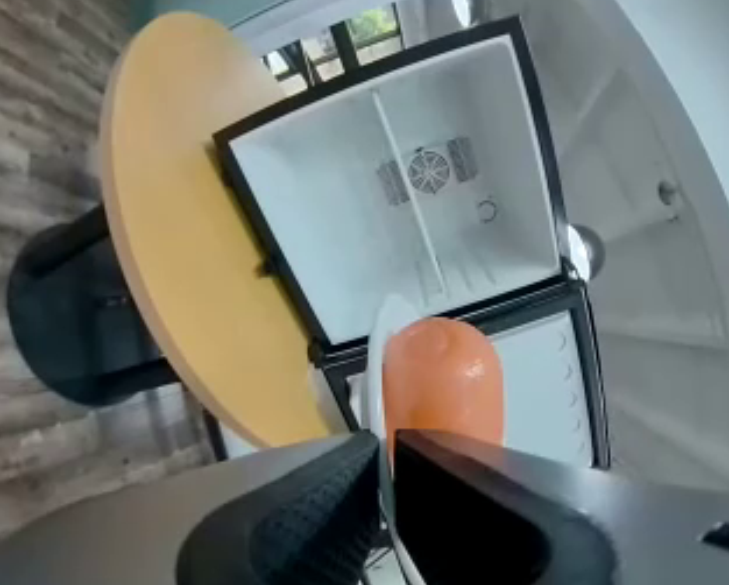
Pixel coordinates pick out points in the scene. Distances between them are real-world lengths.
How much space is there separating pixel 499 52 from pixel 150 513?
54.5cm

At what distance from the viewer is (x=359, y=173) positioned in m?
0.677

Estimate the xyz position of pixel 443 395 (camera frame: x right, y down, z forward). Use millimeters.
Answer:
(27, 35, 117)

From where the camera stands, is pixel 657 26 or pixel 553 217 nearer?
pixel 553 217

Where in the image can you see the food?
(446, 381)

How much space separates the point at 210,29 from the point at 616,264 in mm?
4379

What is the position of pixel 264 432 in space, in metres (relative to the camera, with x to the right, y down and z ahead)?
(-0.128, 0.180, 0.434)

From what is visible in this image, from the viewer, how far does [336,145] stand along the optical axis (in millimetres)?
649

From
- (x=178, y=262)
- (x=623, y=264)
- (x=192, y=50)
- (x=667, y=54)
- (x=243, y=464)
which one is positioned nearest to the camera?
(x=243, y=464)

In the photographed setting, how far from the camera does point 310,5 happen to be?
113.1 centimetres

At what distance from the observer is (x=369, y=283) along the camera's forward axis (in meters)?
0.741

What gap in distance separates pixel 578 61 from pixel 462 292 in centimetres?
365.7

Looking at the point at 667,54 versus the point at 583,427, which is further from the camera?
the point at 667,54

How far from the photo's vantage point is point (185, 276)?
1.245 feet

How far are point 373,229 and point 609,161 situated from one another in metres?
3.541

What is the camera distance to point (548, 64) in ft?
10.079

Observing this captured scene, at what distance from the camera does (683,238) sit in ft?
8.060

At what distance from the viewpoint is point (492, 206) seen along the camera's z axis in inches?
27.13
